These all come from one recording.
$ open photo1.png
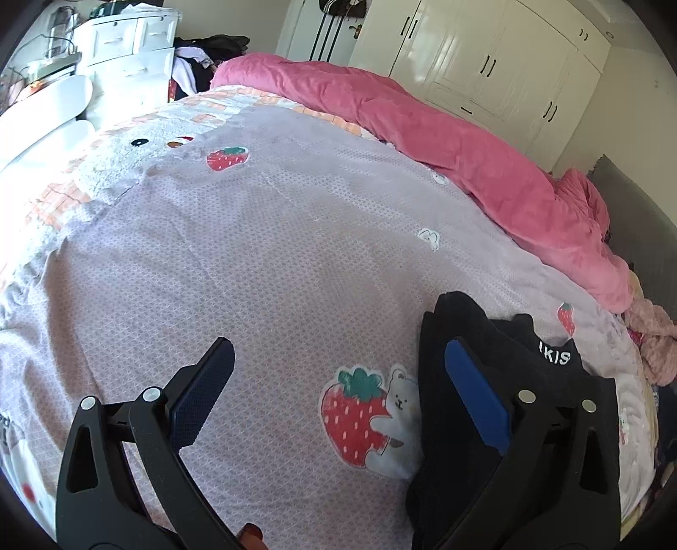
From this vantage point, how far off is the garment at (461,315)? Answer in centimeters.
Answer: around 19.0 centimetres
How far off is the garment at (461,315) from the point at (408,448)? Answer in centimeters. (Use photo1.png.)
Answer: around 11.1 centimetres
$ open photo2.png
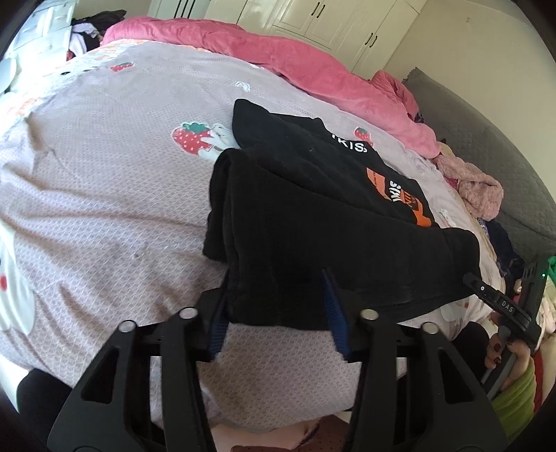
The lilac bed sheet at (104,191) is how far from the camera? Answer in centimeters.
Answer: around 13.0 centimetres
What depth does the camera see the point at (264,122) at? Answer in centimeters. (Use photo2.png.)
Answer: around 26.5 centimetres
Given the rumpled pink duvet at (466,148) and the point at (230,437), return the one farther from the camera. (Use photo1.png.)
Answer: the rumpled pink duvet at (466,148)
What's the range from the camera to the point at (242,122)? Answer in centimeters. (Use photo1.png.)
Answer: around 38.2 centimetres
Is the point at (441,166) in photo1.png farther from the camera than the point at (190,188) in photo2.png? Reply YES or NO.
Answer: YES
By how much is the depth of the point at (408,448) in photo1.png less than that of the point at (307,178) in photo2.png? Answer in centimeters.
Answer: 7.3 centimetres
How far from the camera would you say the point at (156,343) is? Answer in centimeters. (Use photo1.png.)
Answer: around 14.1 centimetres
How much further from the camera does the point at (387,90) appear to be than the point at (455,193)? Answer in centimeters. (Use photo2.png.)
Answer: around 22.1 centimetres
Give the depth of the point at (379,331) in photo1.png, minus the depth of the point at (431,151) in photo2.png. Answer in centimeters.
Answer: -52.5 centimetres
